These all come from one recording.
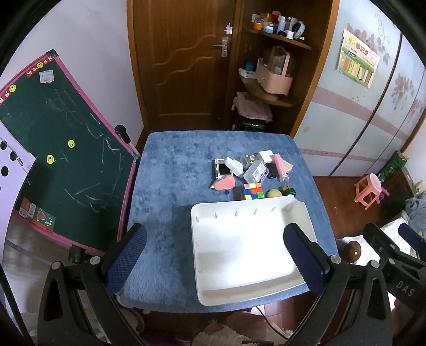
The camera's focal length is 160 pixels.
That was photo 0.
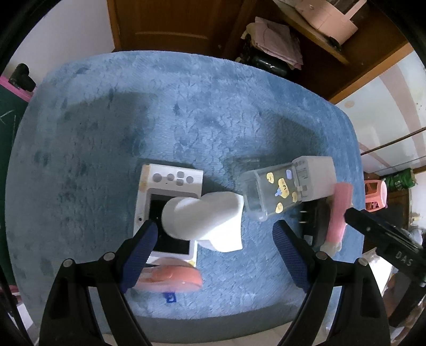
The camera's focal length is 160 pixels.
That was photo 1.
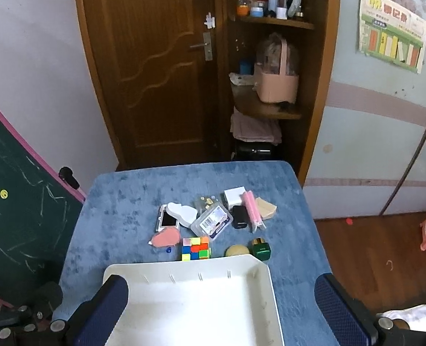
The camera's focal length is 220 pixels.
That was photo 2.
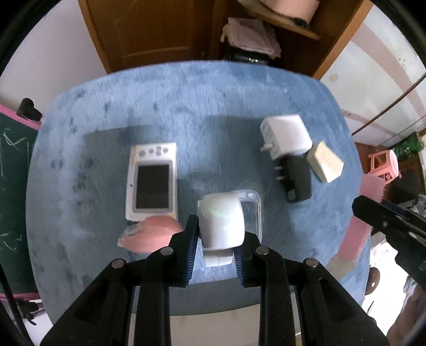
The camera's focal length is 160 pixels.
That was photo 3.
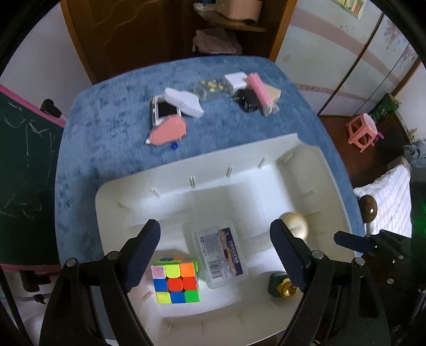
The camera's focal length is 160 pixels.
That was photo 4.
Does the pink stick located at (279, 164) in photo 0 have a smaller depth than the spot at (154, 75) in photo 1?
no
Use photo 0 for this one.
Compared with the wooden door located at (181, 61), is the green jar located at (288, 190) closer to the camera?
yes
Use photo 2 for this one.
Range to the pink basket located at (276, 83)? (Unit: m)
roughly 0.920 m
